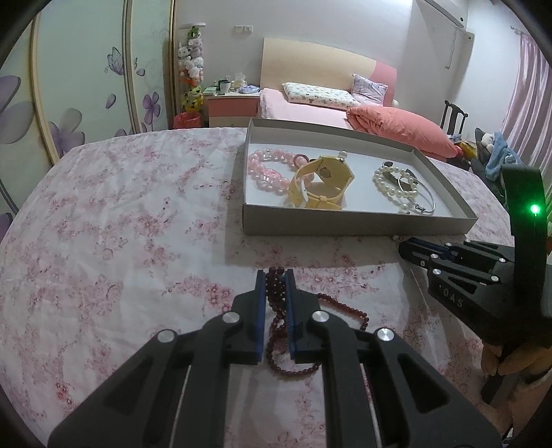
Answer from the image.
Based on this photo, what's the distance between the spot at pixel <420, 329> and the bed at pixel <310, 110> in mm? Answer in JSON. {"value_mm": 1580}
Depth estimate for the bed at pixel <310, 110>, please. I need it in mm. Answer in JSON. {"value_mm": 1395}
Which is the more faraway one, the spot at pixel <426, 224> or the spot at pixel <278, 66>? Answer in JSON. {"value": "spot at pixel <278, 66>"}
Which has more distance from the camera: the spot at pixel <421, 193> or the spot at pixel <223, 336>? Answer in JSON. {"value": "spot at pixel <421, 193>"}
Please verify whether the lens is less than 300mm from the spot at pixel <420, 329>. Answer in JSON. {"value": true}
Say the depth of the spot at pixel <153, 157>. I need it in mm. Answer in JSON. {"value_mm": 263}
